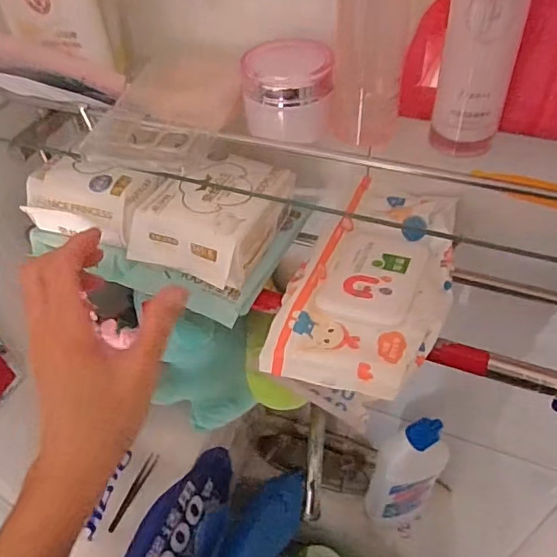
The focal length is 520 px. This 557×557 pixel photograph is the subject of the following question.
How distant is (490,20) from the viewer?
28.6cm

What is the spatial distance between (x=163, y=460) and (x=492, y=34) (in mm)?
536

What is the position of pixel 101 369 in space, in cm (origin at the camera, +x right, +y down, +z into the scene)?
(-10.8, 5.5, 32.0)

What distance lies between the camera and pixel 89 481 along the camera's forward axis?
0.322 meters

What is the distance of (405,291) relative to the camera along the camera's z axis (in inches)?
14.84

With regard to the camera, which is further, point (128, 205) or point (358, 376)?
point (128, 205)

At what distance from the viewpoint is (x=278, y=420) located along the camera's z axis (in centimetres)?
80.7

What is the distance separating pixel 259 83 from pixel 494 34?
0.481ft

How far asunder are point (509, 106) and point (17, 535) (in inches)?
16.45

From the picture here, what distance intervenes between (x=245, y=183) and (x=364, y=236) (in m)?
0.106

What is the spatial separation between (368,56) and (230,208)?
0.139 meters

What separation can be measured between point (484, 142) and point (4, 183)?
1.301 ft

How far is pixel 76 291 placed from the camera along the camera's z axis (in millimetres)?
326

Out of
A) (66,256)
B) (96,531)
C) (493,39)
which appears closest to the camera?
(493,39)

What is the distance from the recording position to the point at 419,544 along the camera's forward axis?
0.735 meters

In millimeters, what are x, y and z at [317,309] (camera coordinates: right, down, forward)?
(28, 22, 372)

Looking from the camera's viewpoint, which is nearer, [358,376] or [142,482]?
[358,376]

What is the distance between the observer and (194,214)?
382 mm

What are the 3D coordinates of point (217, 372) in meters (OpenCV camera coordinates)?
(-0.064, 0.099, 0.550)

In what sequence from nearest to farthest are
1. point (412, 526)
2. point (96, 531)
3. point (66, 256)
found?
point (66, 256) < point (96, 531) < point (412, 526)

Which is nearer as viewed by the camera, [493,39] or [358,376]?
[493,39]

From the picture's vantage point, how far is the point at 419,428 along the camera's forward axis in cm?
59.3

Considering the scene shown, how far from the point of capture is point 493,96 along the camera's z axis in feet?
1.048
